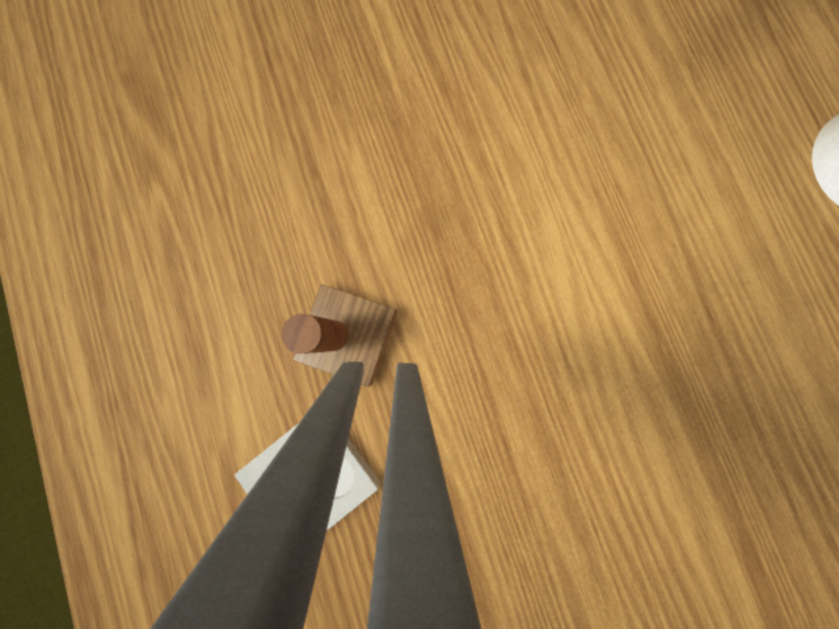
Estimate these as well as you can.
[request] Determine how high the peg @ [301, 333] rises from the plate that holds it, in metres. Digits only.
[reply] 0.056
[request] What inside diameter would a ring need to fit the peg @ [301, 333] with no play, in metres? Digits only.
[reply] 0.023
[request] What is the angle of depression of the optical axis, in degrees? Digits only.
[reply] 84
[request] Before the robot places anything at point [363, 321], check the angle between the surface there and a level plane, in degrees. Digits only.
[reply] 0
